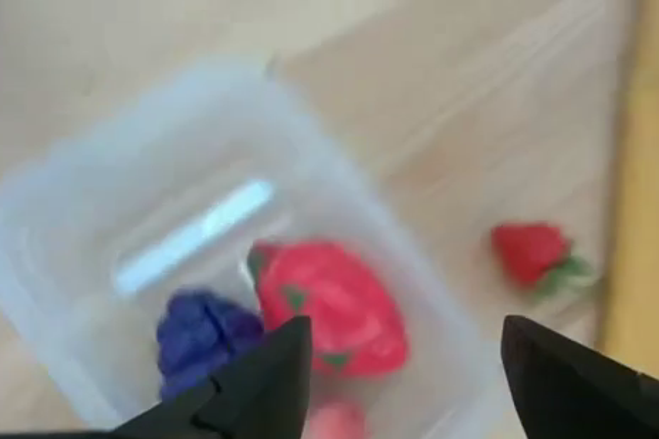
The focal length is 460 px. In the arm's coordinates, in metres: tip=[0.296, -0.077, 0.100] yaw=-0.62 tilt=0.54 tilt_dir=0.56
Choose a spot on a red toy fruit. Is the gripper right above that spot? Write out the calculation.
Red toy fruit: pixel (317, 283)
Going straight down, the gripper lands at: (360, 334)
Gap right in the image ~ -0.016 m
Gap up in the image ~ 0.019 m
Image right, in the arm's axes = (cos(yaw), sin(yaw)) = (cos(-0.62), sin(-0.62)) = (0.814, -0.581)
Image up, in the arm's axes = (-sin(yaw), cos(yaw)) = (0.581, 0.814)
Move = gap right * image right + gap up * image up = -0.016 * (0.814, -0.581) + 0.019 * (0.581, 0.814) = (-0.002, 0.025) m
New position = tip + move = (0.296, -0.077) + (-0.002, 0.025) = (0.294, -0.052) m
Length of the move = sqrt((-0.002)**2 + 0.025**2) = 0.025 m
Lined up (within 0.02 m)? 0.025 >= 0.02, so no
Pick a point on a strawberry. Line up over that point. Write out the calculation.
Strawberry: pixel (531, 246)
Going straight down, the gripper lands at: (360, 334)
Gap right in the image ~ 0.086 m
Gap up in the image ~ 0.041 m
Image right, in the arm's axes = (cos(yaw), sin(yaw)) = (cos(-0.62), sin(-0.62)) = (0.814, -0.581)
Image up, in the arm's axes = (-sin(yaw), cos(yaw)) = (0.581, 0.814)
Move = gap right * image right + gap up * image up = 0.086 * (0.814, -0.581) + 0.041 * (0.581, 0.814) = (0.094, -0.017) m
New position = tip + move = (0.296, -0.077) + (0.094, -0.017) = (0.390, -0.094) m
Length of the move = sqrt(0.094**2 + (-0.017)**2) = 0.096 m
Lined up before the move (within 0.02 m)? 0.096 >= 0.02, so no
